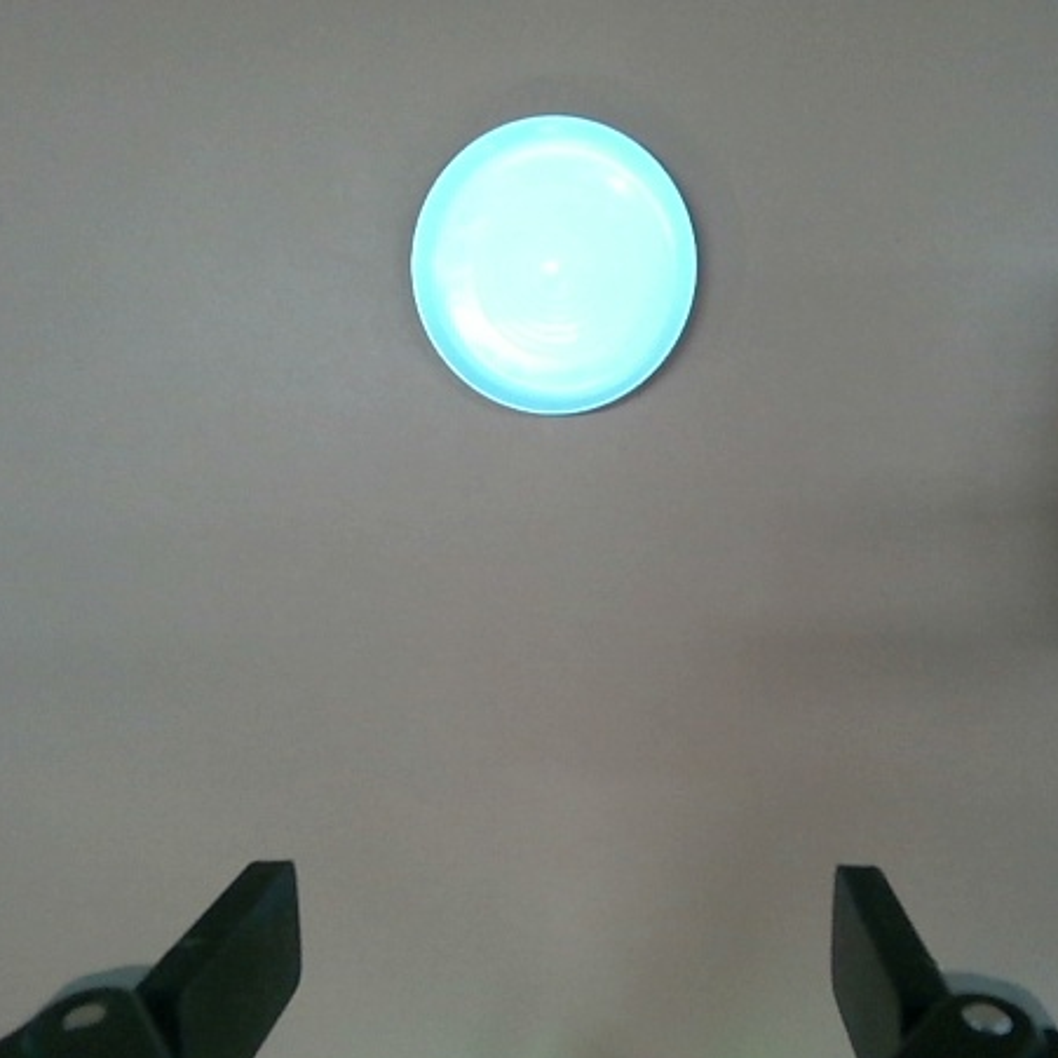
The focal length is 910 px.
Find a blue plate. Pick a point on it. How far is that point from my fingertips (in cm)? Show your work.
Where the fingertips would meet: at (564, 916), depth ≈ 16.4 cm
Blue plate: at (554, 266), depth ≈ 59.7 cm
Forward = object depth - fingertip depth = 59.7 - 16.4 = 43.3 cm
Right of the fingertips ≈ -3.4 cm
Down from the fingertips ≈ -26.4 cm
Straight-line distance = √(forward² + right² + down²) = √(43.3² + (-3.4)² + (-26.4)²) = 50.8 cm
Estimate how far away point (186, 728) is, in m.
0.684
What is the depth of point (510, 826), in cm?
68.0
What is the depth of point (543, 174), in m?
0.586
